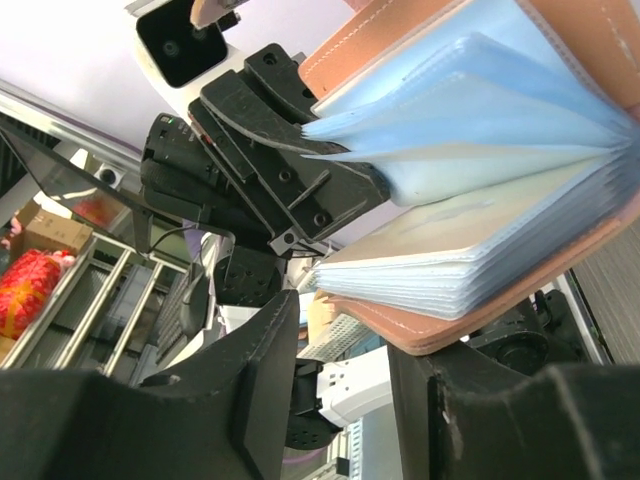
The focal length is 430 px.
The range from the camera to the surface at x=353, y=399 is 18.9 inches.
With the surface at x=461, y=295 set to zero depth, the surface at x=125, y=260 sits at 160.8 inches.
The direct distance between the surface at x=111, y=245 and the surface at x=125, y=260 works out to 8.4 inches.
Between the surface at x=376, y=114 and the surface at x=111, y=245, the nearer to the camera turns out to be the surface at x=376, y=114.
